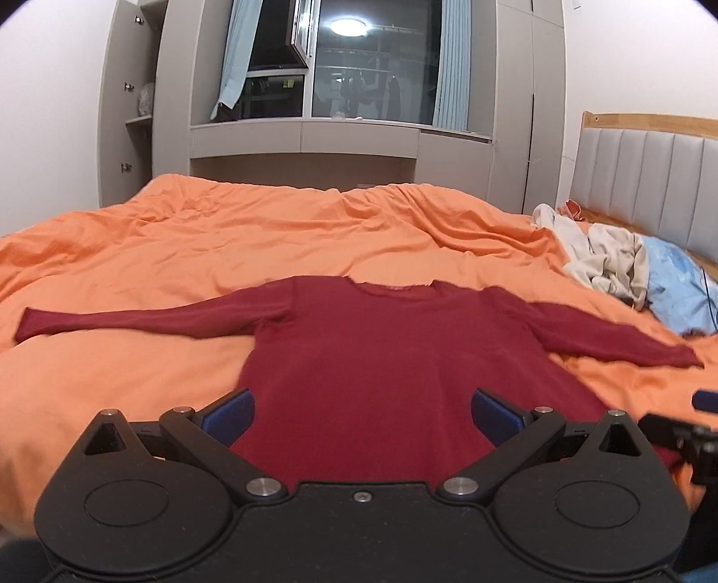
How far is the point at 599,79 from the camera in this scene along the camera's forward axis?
128.7 centimetres

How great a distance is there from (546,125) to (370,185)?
4.241 ft

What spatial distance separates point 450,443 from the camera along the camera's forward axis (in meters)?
0.215

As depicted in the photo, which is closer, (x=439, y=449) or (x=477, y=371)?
(x=439, y=449)

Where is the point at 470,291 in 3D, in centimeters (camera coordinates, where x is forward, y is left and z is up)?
(63.7, -20.6, 3.5)

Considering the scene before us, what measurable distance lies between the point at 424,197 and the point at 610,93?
4.992ft

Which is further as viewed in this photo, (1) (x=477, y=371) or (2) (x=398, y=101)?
(2) (x=398, y=101)

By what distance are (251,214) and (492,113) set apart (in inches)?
65.17

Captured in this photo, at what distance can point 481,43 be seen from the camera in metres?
1.723

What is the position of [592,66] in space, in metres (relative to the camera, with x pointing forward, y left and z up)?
(1.305, -1.428, 1.529)

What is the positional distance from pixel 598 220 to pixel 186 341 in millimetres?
1672

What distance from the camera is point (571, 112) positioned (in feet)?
5.399

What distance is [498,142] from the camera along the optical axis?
5.959 ft

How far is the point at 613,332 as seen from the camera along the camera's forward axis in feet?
1.597

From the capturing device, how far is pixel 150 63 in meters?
1.563

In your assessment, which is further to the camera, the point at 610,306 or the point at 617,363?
the point at 610,306

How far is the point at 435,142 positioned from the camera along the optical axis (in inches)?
71.20
